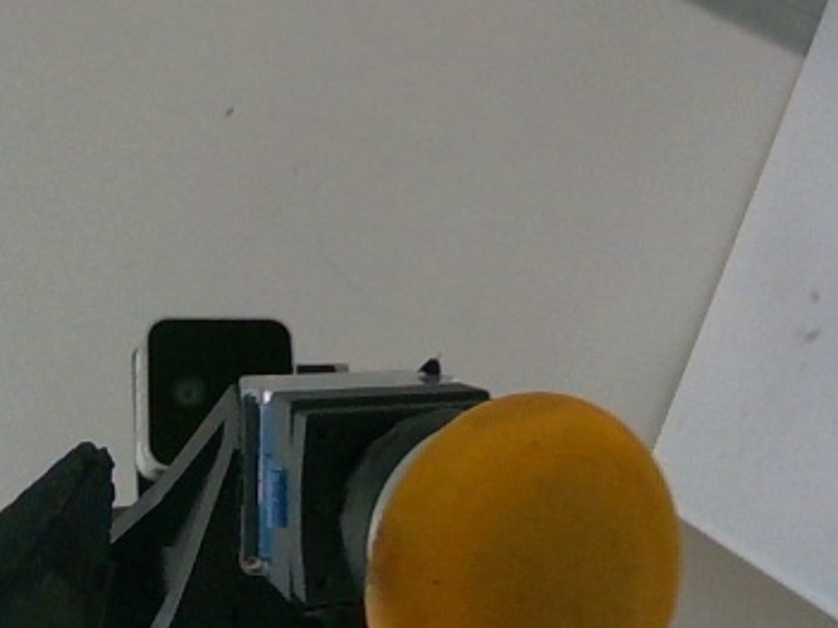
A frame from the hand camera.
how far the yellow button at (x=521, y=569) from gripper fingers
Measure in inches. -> 0.6
